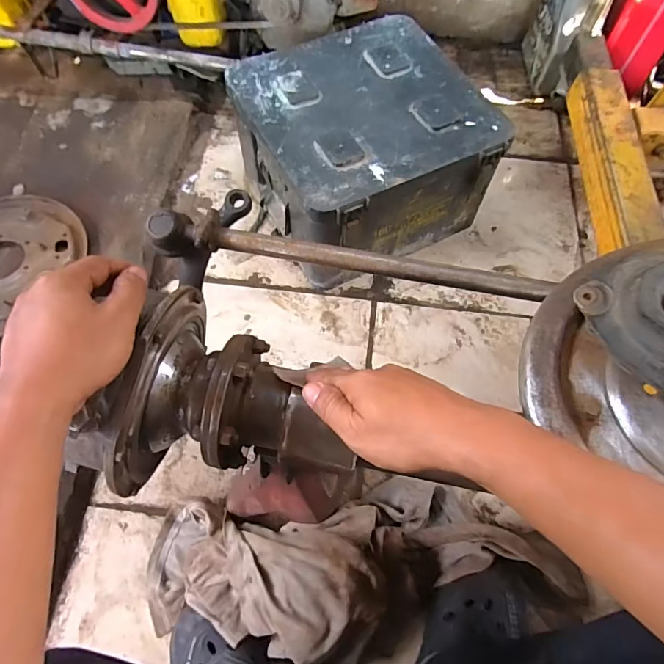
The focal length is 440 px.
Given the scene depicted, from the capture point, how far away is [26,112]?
3.094ft

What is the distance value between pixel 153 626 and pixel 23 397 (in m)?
0.482

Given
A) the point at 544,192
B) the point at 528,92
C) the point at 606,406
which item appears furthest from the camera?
the point at 528,92

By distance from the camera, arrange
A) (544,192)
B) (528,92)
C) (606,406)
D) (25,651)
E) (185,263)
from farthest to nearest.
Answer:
(528,92) > (544,192) > (185,263) > (606,406) > (25,651)

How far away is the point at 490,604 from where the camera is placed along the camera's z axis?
55.6cm

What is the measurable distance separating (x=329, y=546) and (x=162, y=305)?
363 mm

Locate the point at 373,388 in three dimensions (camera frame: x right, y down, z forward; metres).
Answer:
(0.028, 0.038, 0.296)

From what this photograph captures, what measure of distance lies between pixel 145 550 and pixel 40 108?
36.63 inches

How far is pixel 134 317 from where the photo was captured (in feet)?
1.008

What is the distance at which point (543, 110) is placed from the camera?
1012 mm

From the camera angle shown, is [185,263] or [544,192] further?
[544,192]

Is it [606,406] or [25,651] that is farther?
[606,406]

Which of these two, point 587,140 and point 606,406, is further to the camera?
point 587,140

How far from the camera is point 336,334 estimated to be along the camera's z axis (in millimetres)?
783

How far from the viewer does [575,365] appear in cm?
38.5

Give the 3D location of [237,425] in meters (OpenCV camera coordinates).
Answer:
(-0.083, 0.082, 0.386)

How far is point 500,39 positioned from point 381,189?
772 mm

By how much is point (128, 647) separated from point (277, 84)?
844 mm

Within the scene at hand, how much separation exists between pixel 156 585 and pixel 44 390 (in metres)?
0.460

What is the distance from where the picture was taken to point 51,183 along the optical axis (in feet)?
2.904

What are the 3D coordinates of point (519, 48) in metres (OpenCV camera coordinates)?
(0.463, -0.703, 1.099)

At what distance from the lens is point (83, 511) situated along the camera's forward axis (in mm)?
643

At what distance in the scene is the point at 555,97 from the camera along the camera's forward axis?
0.979 metres
